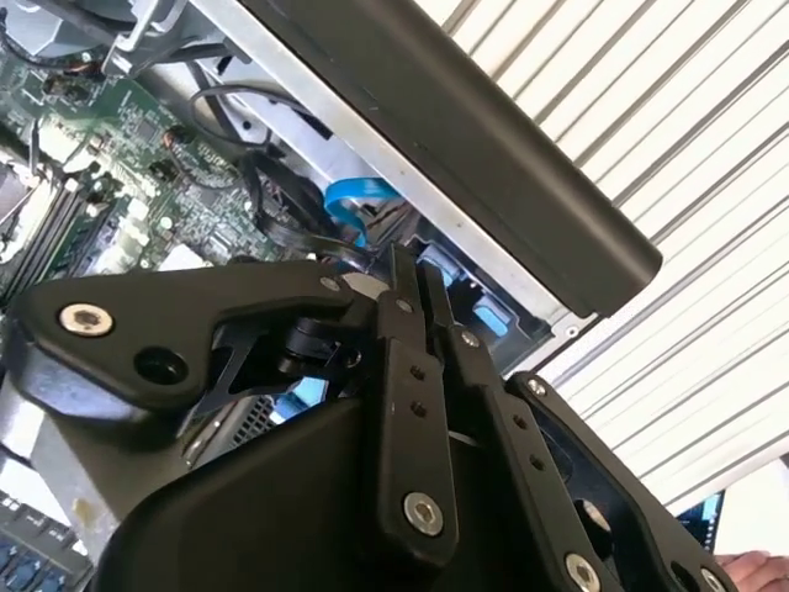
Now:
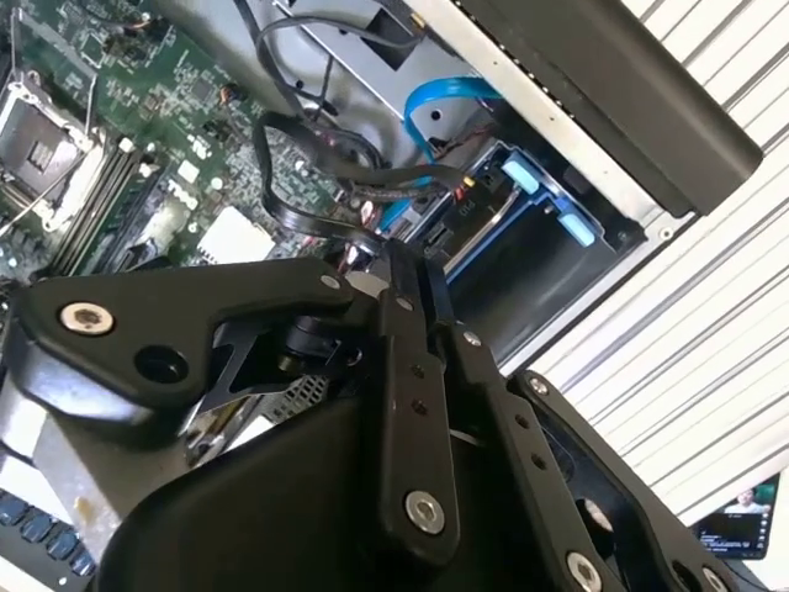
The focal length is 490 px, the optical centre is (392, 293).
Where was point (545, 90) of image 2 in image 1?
[452, 200]
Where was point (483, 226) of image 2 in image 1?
hidden
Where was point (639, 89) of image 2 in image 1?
[542, 201]
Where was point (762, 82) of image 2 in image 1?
[699, 136]
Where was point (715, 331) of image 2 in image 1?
[655, 367]
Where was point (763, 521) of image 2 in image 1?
[710, 525]
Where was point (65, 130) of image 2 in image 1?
[10, 166]
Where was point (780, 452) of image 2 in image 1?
[715, 476]
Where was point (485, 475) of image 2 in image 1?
on the gripper
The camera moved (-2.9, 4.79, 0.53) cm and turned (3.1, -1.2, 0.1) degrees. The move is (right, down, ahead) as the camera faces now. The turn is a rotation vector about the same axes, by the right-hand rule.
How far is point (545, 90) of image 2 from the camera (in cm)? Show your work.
Match in image 1: (452, 200)
Lens distortion: small
Without the rotation = (452, 200) rotated by (-3.1, 1.2, -0.1) degrees = (462, 227)
Shift in y = 227 - 90 = 137 px
Pixels from centre = 227 - 293 = -66 px
Depth = (focal length * move down - pixels from centre * move ahead) / shift = (490 * 4.79 - (-66) * 0.53) / 137 = (2347.1 - (-34.98)) / 137 = 2382.08 / 137 = 17.4 cm
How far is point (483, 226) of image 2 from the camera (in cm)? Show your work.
Match in image 1: hidden, so can't triangulate
Depth by eye ~ 21.1 cm
